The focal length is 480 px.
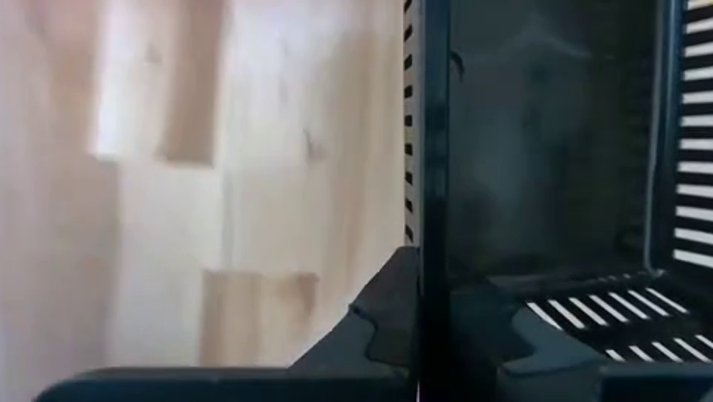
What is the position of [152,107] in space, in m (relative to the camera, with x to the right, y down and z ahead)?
(-0.078, -0.036, 0.187)

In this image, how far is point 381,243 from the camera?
20.1 cm

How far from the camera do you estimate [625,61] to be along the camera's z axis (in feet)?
0.668

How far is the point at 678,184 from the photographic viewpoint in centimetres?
20.4

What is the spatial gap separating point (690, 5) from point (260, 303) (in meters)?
0.224

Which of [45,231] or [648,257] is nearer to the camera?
[45,231]

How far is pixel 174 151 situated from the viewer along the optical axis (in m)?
0.188

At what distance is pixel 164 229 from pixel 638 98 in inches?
8.23

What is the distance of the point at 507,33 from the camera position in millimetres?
195

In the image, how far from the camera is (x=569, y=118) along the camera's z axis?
7.98 inches

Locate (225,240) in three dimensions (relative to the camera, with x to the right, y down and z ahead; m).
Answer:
(-0.051, 0.015, 0.191)

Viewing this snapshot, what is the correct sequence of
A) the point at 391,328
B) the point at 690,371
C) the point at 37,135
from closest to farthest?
1. the point at 690,371
2. the point at 391,328
3. the point at 37,135

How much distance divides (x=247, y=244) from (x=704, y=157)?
19.5cm

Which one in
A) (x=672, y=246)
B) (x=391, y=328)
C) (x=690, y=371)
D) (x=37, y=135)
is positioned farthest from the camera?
(x=672, y=246)

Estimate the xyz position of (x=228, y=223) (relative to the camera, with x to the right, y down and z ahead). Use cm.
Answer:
(-5.0, 0.9, 19.1)

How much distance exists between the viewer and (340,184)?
7.78 inches

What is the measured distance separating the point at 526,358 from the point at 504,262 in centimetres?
15.0

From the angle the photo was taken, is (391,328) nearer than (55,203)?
Yes

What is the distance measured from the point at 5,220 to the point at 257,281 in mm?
93

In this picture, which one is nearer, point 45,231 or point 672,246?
point 45,231

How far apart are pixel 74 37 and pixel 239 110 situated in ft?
0.215

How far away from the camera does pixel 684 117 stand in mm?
202

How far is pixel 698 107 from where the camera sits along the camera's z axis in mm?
196
